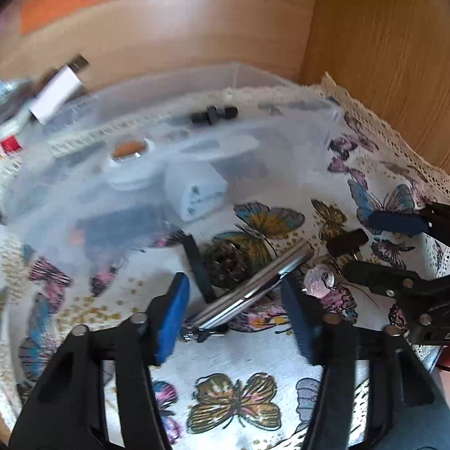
Q1. How wide do my fingers need to spread to hold the silver metal tube, in millimetres? No need to be exact.
A1. 13 mm

Q2. What's the distance from my viewpoint to the butterfly cloth?
1: 93 mm
2: 142 mm
3: 328 mm
4: 216 mm
A2. 1: 93 mm

